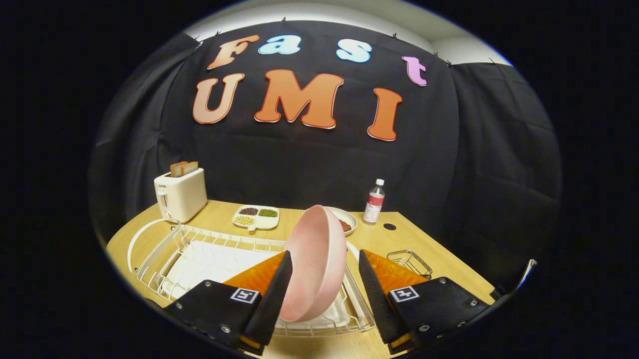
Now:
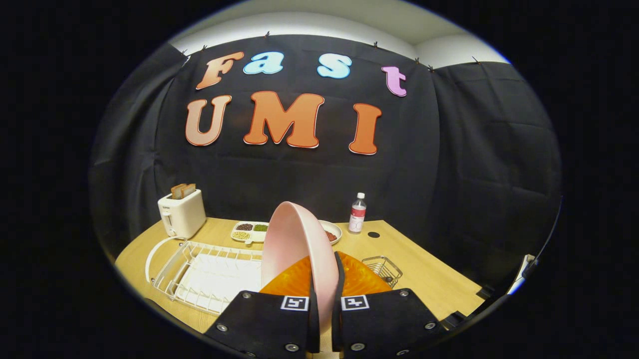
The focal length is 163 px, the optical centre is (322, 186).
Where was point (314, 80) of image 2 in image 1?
[333, 62]
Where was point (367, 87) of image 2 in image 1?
[388, 73]
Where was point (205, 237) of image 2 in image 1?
[203, 221]
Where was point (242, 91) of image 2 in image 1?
[256, 70]
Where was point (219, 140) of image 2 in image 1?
[228, 118]
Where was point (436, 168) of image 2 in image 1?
[454, 162]
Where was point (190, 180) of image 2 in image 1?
[194, 159]
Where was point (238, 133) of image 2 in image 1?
[249, 111]
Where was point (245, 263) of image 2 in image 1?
[246, 253]
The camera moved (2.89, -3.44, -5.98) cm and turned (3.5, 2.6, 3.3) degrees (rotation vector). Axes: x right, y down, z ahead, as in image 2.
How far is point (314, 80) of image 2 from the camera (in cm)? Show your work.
Match in image 1: (333, 62)
Lens distortion: too large to triangulate
Estimated depth ~ 63.6 cm
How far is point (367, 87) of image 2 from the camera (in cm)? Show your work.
Match in image 1: (388, 73)
Lens distortion: too large to triangulate
Estimated depth ~ 68.3 cm
